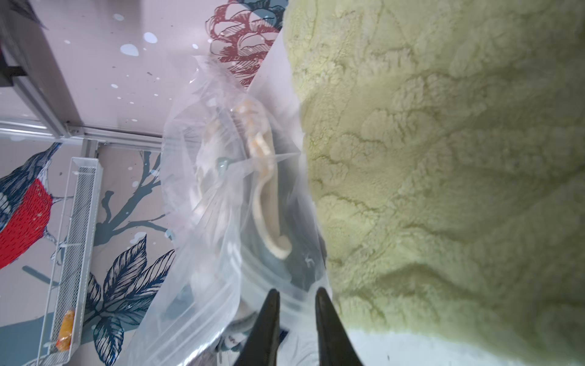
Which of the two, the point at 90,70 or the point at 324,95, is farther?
the point at 90,70

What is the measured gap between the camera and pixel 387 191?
0.477 ft

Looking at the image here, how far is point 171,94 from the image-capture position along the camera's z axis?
0.56 metres

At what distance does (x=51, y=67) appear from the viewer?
0.45 meters

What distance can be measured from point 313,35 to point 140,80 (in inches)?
19.42

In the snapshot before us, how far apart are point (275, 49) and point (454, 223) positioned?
0.38 m

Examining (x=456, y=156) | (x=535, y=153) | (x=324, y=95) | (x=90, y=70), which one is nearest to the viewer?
(x=535, y=153)

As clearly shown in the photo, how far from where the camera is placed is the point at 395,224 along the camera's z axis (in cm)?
13.9

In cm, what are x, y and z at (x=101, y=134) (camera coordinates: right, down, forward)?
(-60.2, -13.5, 64.0)

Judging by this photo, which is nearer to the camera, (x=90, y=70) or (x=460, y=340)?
(x=460, y=340)

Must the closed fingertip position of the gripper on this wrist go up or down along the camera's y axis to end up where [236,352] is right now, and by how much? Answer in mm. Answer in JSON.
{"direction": "down", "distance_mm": 188}

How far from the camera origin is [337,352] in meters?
0.06

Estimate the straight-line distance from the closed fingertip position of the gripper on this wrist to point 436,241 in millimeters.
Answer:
88

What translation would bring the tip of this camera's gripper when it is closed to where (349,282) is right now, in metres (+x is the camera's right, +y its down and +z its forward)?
(0.045, 0.028, 0.074)

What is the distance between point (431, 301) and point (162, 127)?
2.666 feet

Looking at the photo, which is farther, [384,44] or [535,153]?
[384,44]

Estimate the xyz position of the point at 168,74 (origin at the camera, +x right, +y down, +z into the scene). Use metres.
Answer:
(-0.307, -0.243, 0.502)

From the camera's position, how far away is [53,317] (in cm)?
50.2

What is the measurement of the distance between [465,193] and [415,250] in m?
0.04

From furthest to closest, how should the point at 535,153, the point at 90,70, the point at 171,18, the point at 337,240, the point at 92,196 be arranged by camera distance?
the point at 92,196, the point at 90,70, the point at 171,18, the point at 337,240, the point at 535,153

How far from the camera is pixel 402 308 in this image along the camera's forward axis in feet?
0.44

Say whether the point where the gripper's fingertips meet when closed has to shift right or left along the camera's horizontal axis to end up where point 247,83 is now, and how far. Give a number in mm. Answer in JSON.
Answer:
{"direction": "left", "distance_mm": 121}

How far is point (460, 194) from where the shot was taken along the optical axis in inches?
4.38

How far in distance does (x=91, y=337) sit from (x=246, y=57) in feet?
2.59

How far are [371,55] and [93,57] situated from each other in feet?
1.92

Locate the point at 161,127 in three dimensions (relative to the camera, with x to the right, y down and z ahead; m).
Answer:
(-0.449, -0.168, 0.699)

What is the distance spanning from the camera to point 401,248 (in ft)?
0.44
